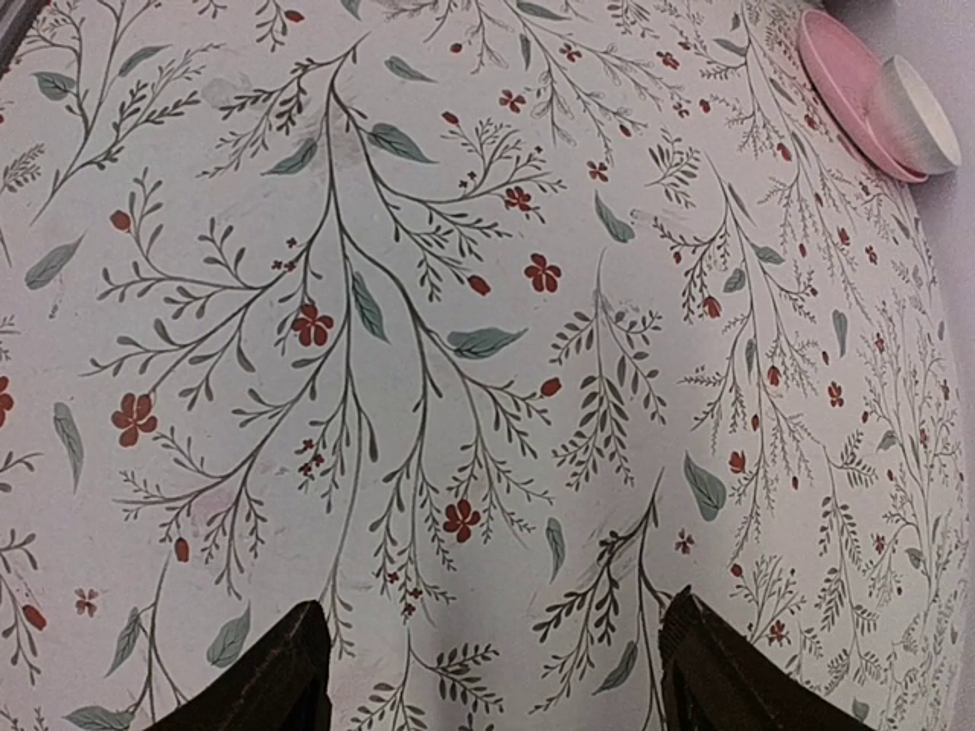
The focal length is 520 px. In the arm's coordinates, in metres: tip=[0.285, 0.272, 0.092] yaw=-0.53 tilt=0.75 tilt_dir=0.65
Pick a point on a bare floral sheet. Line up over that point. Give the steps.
Bare floral sheet: pixel (482, 326)
Spot straight below the gripper: (417, 567)
Offset right in the picture ≈ 0.026 m
Offset up in the picture ≈ 0.090 m
Picture right, in the arm's axes = (cos(yaw), sin(yaw)) = (cos(-0.53), sin(-0.53)) = (0.863, -0.506)
Picture up, in the arm's axes = (-sin(yaw), cos(yaw)) = (0.506, 0.863)
Move = offset right · picture right + offset up · picture up = 0.026 · (0.863, -0.506) + 0.090 · (0.506, 0.863) = (0.068, 0.065) m
New position = tip + move = (0.285, 0.272) + (0.068, 0.065) = (0.353, 0.337) m
Length of the move = √(0.068² + 0.065²) = 0.094 m
Already lined up (within 0.02 m)? 0.094 ≥ 0.02, so no
